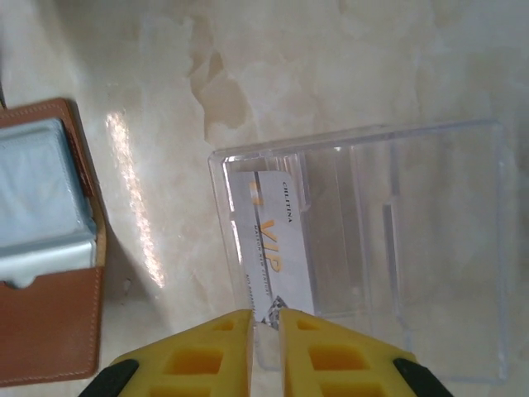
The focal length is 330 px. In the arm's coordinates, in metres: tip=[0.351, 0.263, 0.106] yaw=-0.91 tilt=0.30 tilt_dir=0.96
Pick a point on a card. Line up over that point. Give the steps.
Card: at (277, 248)
Going straight down, the gripper lands at: (277, 255)
Gap right in the picture ≈ 0.000 m
Gap up in the picture ≈ 0.004 m
Picture right, in the arm's axes = (cos(yaw), sin(yaw)) = (cos(-0.91), sin(-0.91)) = (0.614, -0.790)
Picture up, in the arm's axes = (-sin(yaw), cos(yaw)) = (0.790, 0.614)
Move = gap right × picture right + gap up × picture up = 0.000 × (0.614, -0.790) + 0.004 × (0.790, 0.614) = (0.003, 0.002) m
New position = tip + move = (0.351, 0.263) + (0.003, 0.002) = (0.354, 0.265) m
Distance to move = √(0.003² + 0.002²) = 0.004 m
Lined up before moving (within 0.02 m)? 0.004 < 0.02, so yes
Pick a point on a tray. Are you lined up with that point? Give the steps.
Tray: at (446, 248)
Going straight down, the gripper lands at: (277, 255)
Gap right in the picture ≈ 0.093 m
Gap up in the picture ≈ -0.005 m, after correcting for the viewing angle (in raw pixels, the point is above the landing spot)
Picture right, in the arm's axes = (cos(yaw), sin(yaw)) = (cos(-0.91), sin(-0.91)) = (0.614, -0.790)
Picture up, in the arm's axes = (-sin(yaw), cos(yaw)) = (0.790, 0.614)
Move = gap right × picture right + gap up × picture up = 0.093 × (0.614, -0.790) + (-0.005) × (0.790, 0.614) = (0.053, -0.077) m
New position = tip + move = (0.351, 0.263) + (0.053, -0.077) = (0.404, 0.186) m
Distance to move = √(0.053² + (-0.077)²) = 0.093 m
Lined up (within 0.02 m)? 0.093 ≥ 0.02, so no
